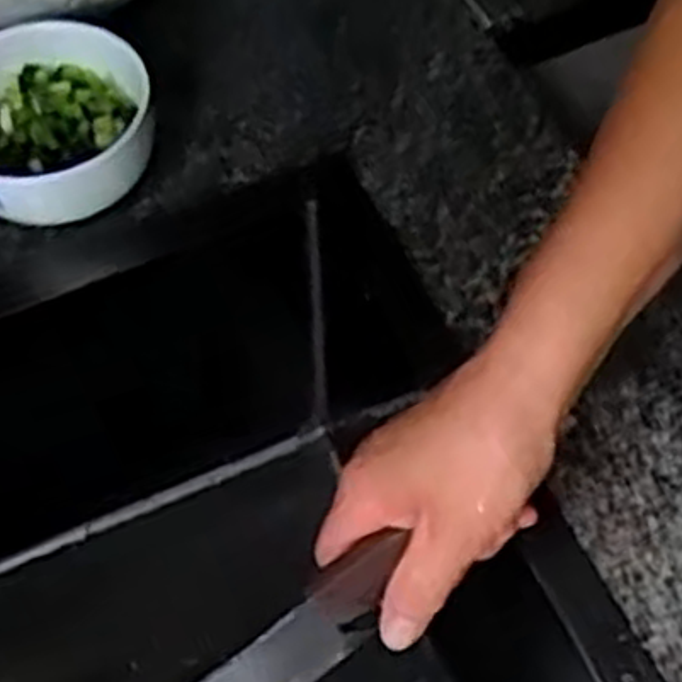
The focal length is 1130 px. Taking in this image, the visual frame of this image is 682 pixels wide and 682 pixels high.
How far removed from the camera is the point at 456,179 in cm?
59.2

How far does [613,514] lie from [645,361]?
0.271 feet

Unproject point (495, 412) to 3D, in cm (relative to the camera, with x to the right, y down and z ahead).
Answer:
(5.5, 2.6, 40.4)

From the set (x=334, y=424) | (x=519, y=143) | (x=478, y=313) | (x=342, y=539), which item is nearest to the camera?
(x=342, y=539)

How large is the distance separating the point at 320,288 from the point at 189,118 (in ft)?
0.373

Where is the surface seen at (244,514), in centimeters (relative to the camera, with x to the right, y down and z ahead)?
(-6.3, 11.3, 72.9)

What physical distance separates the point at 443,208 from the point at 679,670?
0.838 feet

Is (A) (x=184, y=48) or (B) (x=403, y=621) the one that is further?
(A) (x=184, y=48)

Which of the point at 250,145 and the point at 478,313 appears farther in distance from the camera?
the point at 250,145

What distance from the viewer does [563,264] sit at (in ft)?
1.323

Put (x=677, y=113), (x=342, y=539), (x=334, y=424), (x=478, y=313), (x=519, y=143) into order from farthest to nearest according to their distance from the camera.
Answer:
(x=334, y=424) > (x=519, y=143) > (x=478, y=313) > (x=342, y=539) > (x=677, y=113)

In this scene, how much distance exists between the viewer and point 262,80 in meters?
0.631

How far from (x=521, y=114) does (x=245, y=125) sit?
0.146m

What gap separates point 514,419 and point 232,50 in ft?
1.049

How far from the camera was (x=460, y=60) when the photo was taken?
25.20 inches

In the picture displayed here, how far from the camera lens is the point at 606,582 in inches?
18.17

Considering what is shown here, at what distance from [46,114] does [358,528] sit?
10.82 inches

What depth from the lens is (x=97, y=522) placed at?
0.699 m

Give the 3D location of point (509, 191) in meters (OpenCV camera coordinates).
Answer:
(0.086, -0.075, 0.584)

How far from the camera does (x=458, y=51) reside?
0.645m

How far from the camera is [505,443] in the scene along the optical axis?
402 millimetres

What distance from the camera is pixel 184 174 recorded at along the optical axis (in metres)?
0.595

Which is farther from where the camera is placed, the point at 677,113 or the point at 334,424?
the point at 334,424
